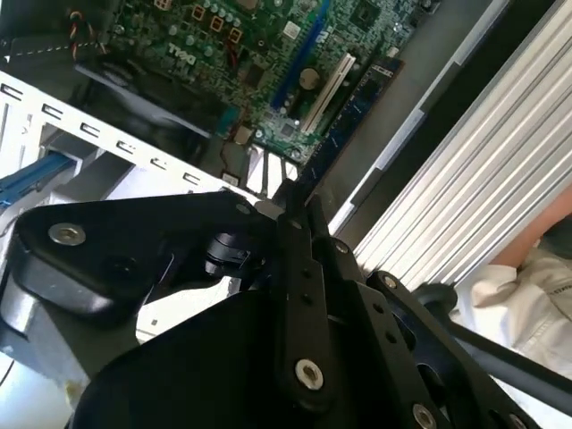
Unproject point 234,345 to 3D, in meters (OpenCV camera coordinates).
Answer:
(-0.010, 0.027, 0.071)

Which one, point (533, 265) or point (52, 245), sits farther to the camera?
point (533, 265)

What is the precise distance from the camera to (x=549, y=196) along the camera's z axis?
0.453 meters

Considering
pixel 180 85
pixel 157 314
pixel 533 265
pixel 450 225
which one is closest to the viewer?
pixel 180 85

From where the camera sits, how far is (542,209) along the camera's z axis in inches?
18.29

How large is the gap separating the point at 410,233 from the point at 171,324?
373mm

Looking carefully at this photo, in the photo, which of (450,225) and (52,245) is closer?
(52,245)

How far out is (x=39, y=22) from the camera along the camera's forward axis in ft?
0.752

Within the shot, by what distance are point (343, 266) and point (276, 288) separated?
0.107 ft

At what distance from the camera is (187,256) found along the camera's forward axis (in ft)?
0.321

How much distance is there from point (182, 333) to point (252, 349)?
0.015 metres

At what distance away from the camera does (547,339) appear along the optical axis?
562 mm

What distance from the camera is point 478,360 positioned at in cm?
45.4

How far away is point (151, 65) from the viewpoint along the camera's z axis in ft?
0.961

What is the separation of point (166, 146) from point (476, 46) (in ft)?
0.648

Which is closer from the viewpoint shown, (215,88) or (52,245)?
(52,245)

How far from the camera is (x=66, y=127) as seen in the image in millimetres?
211

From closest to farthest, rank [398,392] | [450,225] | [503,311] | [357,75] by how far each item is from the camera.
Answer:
[398,392], [357,75], [450,225], [503,311]

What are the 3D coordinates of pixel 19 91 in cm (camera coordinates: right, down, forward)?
(-15.2, -7.0, 20.0)

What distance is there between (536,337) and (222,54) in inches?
24.85

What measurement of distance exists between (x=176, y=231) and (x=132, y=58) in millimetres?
247

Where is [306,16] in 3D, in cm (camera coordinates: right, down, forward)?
(1.9, -18.1, 32.3)

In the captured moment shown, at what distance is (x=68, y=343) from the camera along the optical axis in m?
0.063
